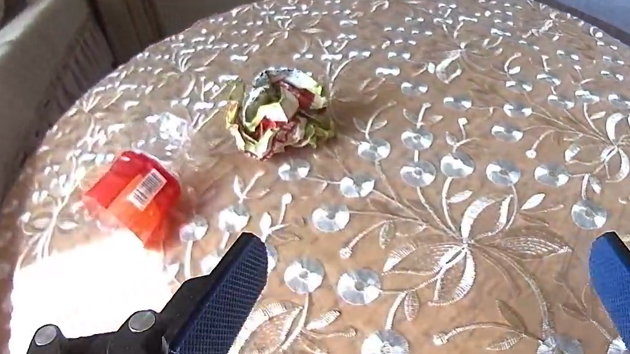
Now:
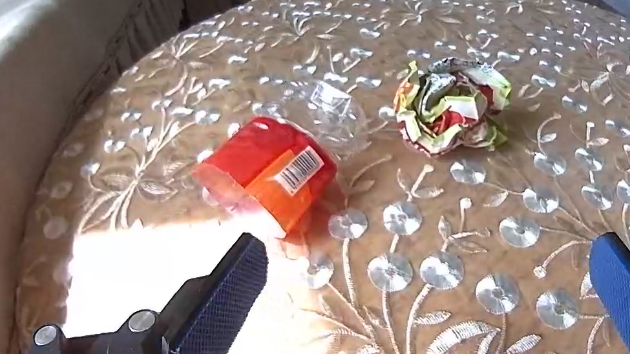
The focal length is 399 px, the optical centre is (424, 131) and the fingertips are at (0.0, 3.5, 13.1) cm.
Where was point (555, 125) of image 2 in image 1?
[388, 112]
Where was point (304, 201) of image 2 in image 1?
[153, 214]
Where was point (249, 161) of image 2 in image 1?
[110, 188]
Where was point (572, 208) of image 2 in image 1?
[388, 189]
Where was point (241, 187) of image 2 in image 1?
[106, 210]
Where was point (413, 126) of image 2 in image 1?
[238, 138]
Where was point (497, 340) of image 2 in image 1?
[300, 317]
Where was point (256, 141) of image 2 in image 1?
[117, 172]
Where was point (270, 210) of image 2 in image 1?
[126, 224]
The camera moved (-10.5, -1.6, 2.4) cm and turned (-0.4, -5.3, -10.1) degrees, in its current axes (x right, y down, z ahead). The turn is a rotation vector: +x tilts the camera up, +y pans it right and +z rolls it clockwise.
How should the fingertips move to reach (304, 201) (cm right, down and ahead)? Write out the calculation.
Same point in image 1: (153, 214)
Lens distortion: too large to triangulate
Estimated depth: about 22.0 cm
Right of the camera: about -6.9 cm
Down from the camera: about 4.0 cm
From the fingertips = (right, down, depth) - fingertips = (-6.9, 4.0, 22.0) - (0.0, 3.5, 13.1) = (-6.9, 0.5, 8.9) cm
Between the fingers? no
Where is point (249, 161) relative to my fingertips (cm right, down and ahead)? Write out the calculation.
Same point in image 1: (110, 188)
Lens distortion: too large to triangulate
Estimated depth: about 21.3 cm
Right of the camera: about -10.1 cm
Down from the camera: about 1.8 cm
From the fingertips = (right, down, depth) - fingertips = (-10.1, 1.8, 21.3) - (0.0, 3.5, 13.1) = (-10.1, -1.7, 8.2) cm
Between the fingers? no
